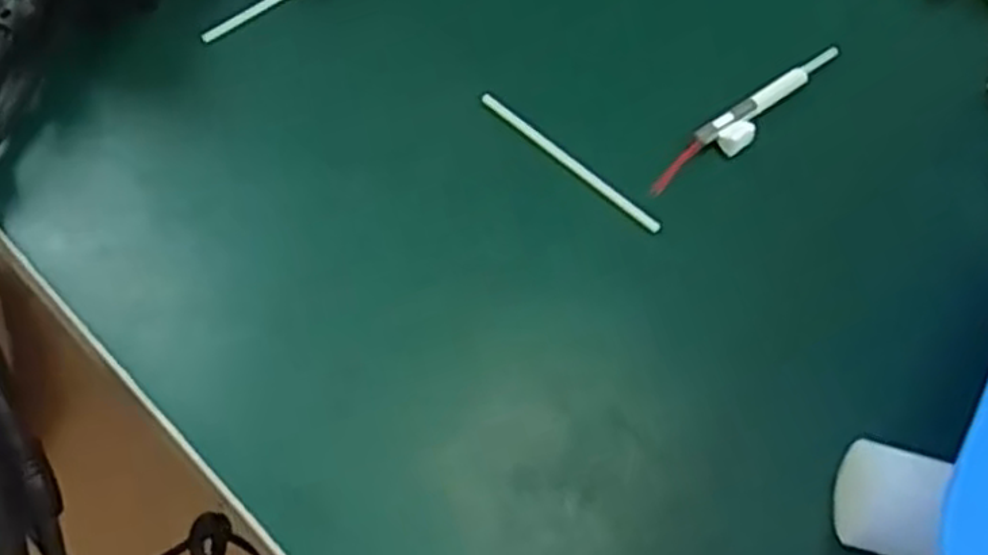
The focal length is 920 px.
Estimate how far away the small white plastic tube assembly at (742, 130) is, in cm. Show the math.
Edge pixels: (651, 194), (839, 50)
Physical size ~ 6.5 cm
Size in the image = sqrt((839 - 651)**2 + (194 - 50)**2) = 237 px
Distance from the camera = focal length * physical size / size in the image = 920 * 6.5 / 237 = 25.2 cm
